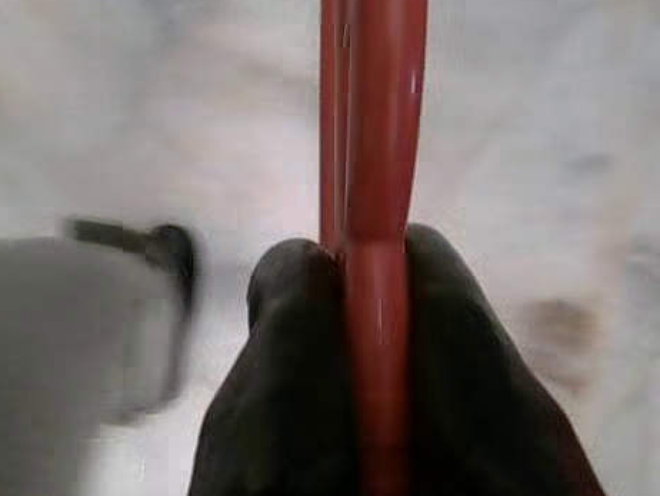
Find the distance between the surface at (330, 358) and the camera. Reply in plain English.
In camera coordinates, the surface at (330, 358) has a depth of 6.6 centimeters.
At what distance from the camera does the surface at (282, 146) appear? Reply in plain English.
In this image, the depth of the surface at (282, 146) is roughly 62.4 centimeters.
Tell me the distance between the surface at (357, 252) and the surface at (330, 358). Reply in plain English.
distance from the surface at (357, 252) to the surface at (330, 358) is roughly 1.4 centimeters
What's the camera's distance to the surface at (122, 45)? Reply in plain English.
From the viewpoint of this photo, the surface at (122, 45) is 58.5 centimeters away.
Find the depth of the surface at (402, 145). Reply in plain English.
Looking through the camera, the surface at (402, 145) is about 6.9 centimeters away.
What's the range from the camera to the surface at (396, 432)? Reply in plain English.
Along the camera's viewing axis, the surface at (396, 432) is 6.5 centimeters out.
